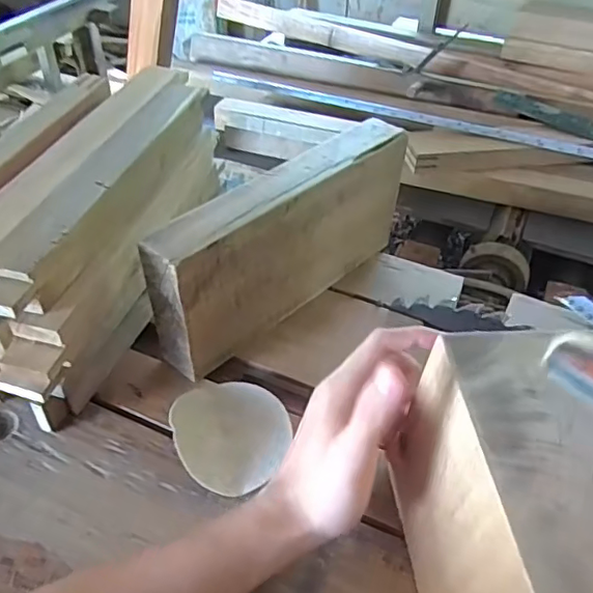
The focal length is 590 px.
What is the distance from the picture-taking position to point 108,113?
1.649ft

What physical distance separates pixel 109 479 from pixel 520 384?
11.16 inches

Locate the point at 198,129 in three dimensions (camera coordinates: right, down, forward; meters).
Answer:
(-0.094, -0.160, 0.560)

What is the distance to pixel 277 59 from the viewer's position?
1.07 m

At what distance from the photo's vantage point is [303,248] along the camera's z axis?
49.8cm

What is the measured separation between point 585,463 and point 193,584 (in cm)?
20.5

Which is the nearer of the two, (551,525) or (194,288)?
(551,525)

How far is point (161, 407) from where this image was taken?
1.517ft

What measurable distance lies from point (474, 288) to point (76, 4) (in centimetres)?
137.0

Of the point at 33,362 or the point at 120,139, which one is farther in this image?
the point at 120,139

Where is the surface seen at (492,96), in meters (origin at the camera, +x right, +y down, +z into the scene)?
(0.311, -0.316, 0.927)

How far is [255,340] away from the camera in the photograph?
19.98 inches

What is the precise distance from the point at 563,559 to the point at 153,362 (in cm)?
34.6

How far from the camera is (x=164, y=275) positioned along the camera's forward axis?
40.4 centimetres

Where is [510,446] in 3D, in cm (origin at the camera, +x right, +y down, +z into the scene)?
(10.3, 7.2, 28.1)

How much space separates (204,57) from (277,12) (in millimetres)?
251

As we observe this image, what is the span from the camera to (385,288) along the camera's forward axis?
572 millimetres

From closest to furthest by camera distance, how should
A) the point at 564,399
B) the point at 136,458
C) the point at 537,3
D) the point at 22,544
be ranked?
the point at 564,399 → the point at 22,544 → the point at 136,458 → the point at 537,3

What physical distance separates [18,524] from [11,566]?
2.6 cm

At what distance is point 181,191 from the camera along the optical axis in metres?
0.52

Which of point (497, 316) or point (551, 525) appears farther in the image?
point (497, 316)

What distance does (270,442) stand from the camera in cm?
43.9

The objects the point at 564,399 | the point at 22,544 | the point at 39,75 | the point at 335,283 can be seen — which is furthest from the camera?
the point at 39,75
